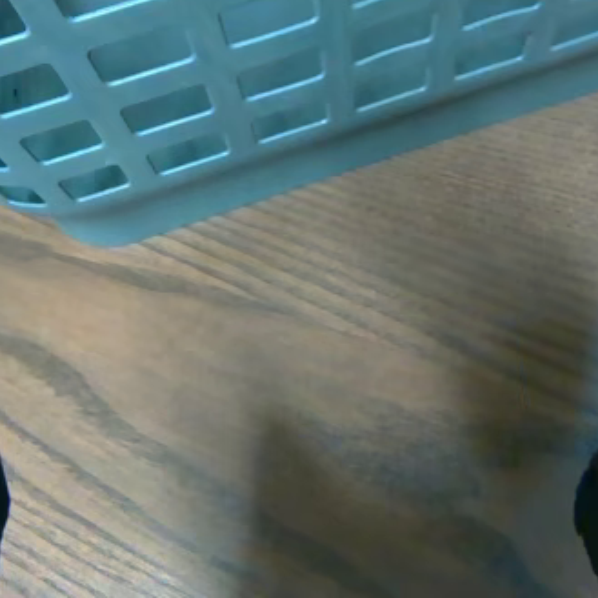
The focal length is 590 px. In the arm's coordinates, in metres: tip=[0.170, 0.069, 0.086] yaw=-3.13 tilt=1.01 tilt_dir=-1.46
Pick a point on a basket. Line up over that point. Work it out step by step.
Basket: at (144, 82)
Spot straight below the gripper: (332, 550)
Offset right in the picture ≈ -0.040 m
Offset up in the picture ≈ 0.107 m
Picture right, in the arm's axes = (cos(yaw), sin(yaw)) = (cos(-3.13), sin(-3.13)) = (-1.000, -0.012)
Picture up, in the arm's axes = (-sin(yaw), cos(yaw)) = (0.012, -1.000)
Move = offset right · picture right + offset up · picture up = -0.040 · (-1.000, -0.012) + 0.107 · (0.012, -1.000) = (0.041, -0.107) m
Goal = tip + move = (0.170, 0.069) + (0.041, -0.107) = (0.211, -0.038) m
Distance to move = √(0.041² + (-0.107)²) = 0.115 m
Lined up before moving (within 0.02 m)? 0.115 ≥ 0.02, so no
